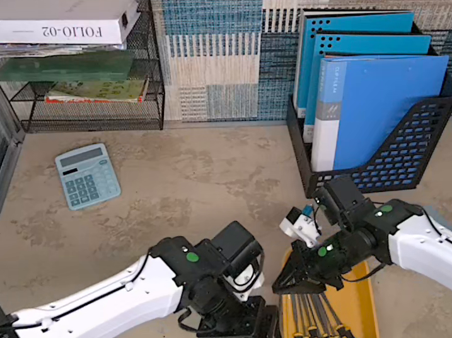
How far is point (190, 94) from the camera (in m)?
1.197
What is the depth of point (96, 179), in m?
1.101
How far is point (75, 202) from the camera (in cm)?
106.8
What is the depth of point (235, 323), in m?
0.681
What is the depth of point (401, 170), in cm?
104.5
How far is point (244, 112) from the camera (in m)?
1.253
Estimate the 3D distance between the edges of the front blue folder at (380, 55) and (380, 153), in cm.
19.7
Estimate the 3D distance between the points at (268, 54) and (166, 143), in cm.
33.4
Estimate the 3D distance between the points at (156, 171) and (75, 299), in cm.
66.9
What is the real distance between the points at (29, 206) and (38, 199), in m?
0.023
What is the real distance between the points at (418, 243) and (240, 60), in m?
0.684
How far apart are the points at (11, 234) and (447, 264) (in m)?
0.872
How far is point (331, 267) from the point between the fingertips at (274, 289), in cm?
12.6
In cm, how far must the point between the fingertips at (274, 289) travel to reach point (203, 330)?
15.9
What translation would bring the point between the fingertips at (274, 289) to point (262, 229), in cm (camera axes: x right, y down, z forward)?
-0.4, -7.7, 21.5
